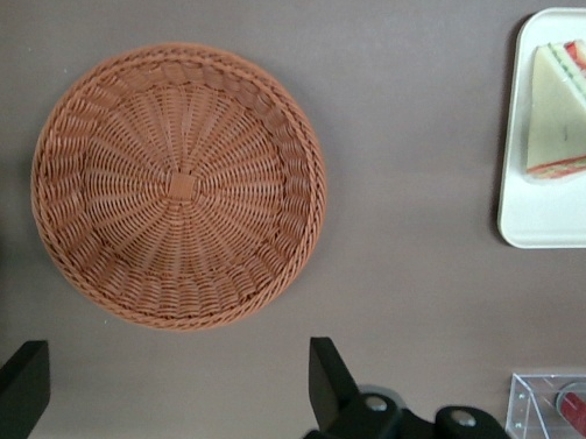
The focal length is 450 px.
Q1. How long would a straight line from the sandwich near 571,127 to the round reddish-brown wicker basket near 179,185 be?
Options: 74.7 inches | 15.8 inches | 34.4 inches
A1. 15.8 inches

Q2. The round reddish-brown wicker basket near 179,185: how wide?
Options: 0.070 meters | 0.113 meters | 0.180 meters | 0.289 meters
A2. 0.289 meters

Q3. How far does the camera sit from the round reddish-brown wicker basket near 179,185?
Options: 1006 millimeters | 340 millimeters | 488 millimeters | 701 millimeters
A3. 488 millimeters

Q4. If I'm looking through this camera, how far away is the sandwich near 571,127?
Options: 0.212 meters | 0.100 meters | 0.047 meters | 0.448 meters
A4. 0.448 meters

